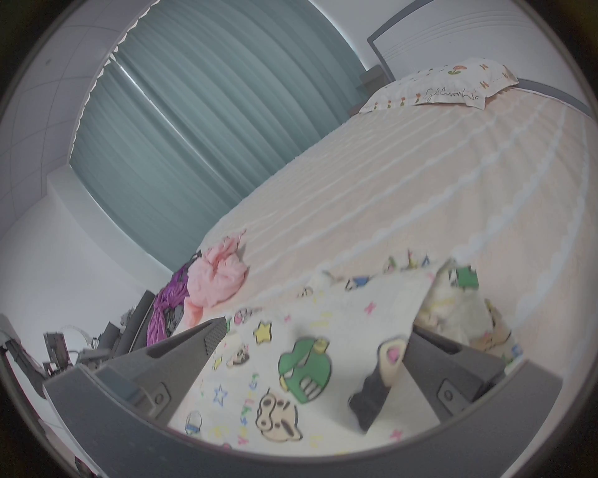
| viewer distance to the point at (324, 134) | 124.3 centimetres |
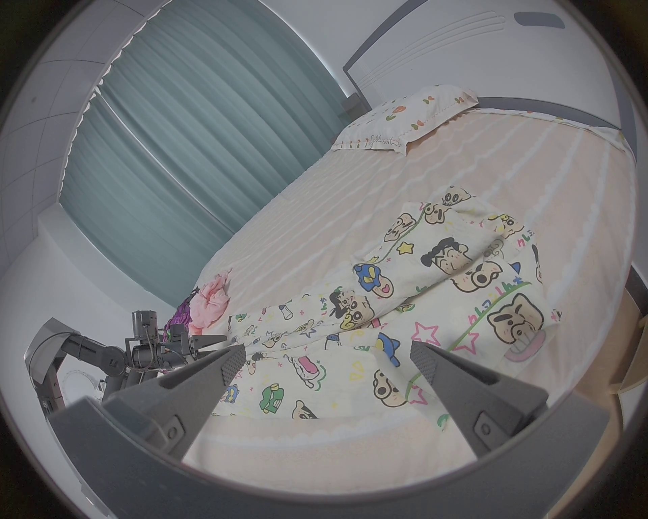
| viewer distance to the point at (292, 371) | 21.3 centimetres |
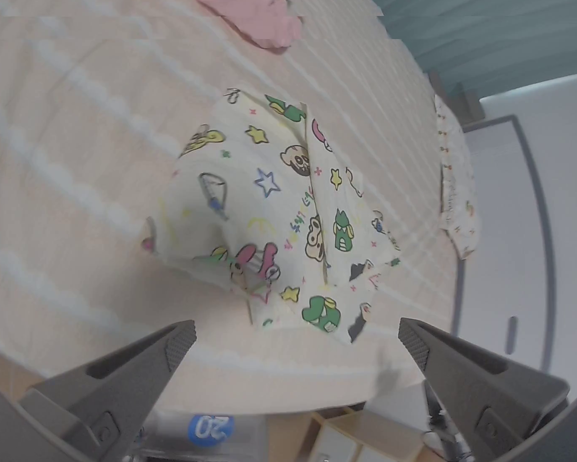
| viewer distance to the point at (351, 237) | 24.6 centimetres |
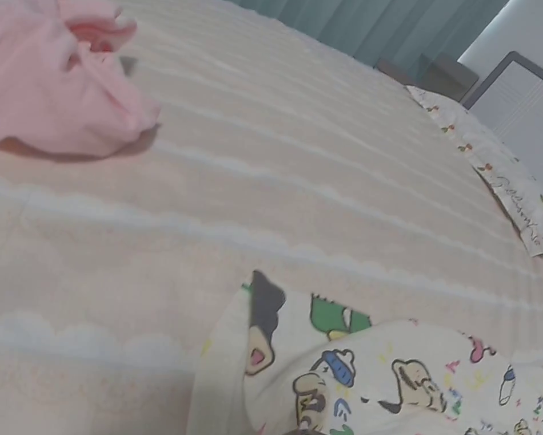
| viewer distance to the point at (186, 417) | 10.1 centimetres |
